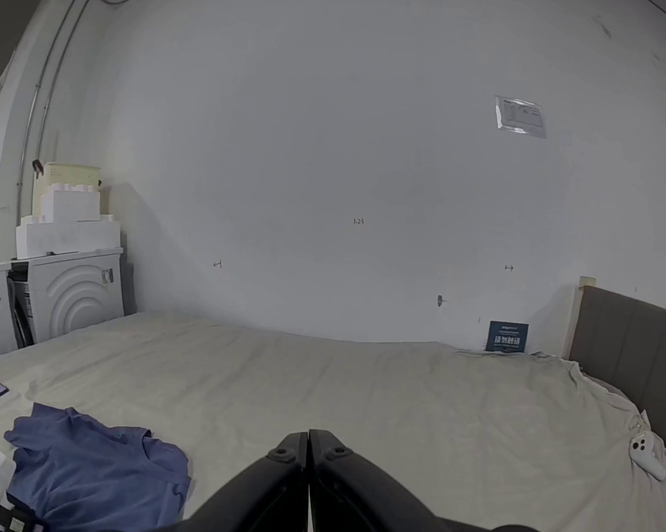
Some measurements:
[request] Does the camera see pixel (404, 383) from a shorter distance than pixel (426, 103)? (Y/N)
[reply] Y
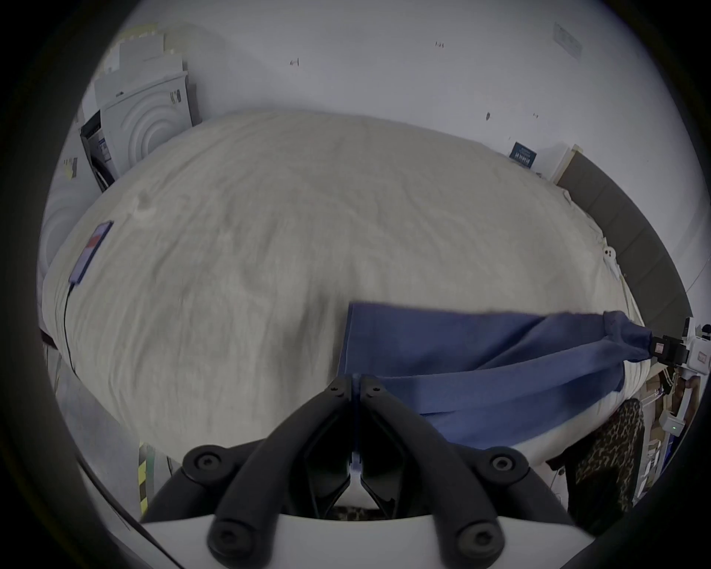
[request] Does the camera see pixel (273, 384) from a shorter distance than pixel (412, 225)? (Y/N)
[reply] Y
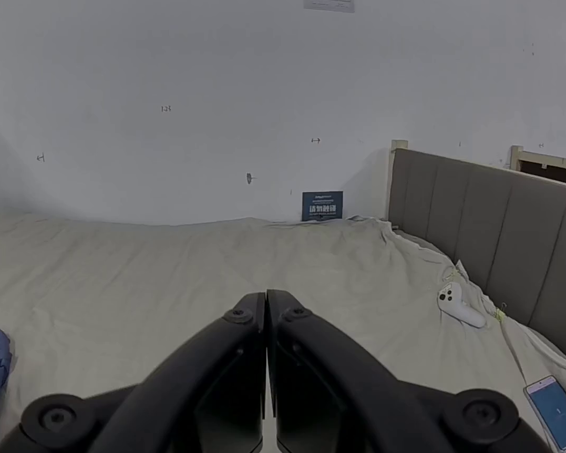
[request] Does the camera see pixel (139, 230) from a shorter distance than pixel (287, 283)? (Y/N)
[reply] N
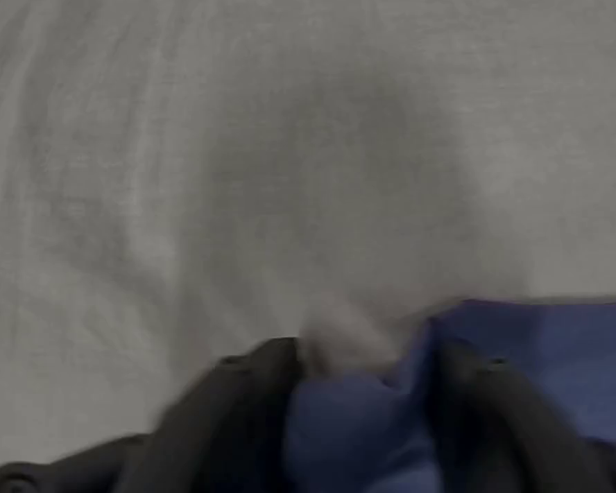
[request] Does the camera see pixel (315, 176) from a shorter distance than pixel (100, 91)? (Y/N)
[reply] Y
